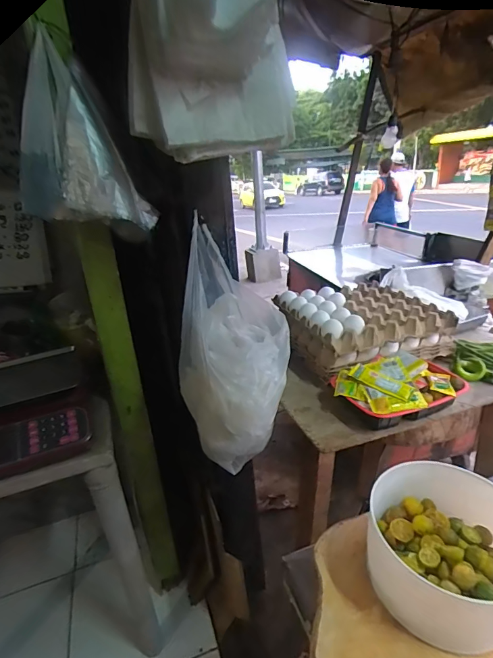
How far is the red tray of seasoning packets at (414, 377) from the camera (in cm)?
65.8
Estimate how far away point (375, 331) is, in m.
0.795
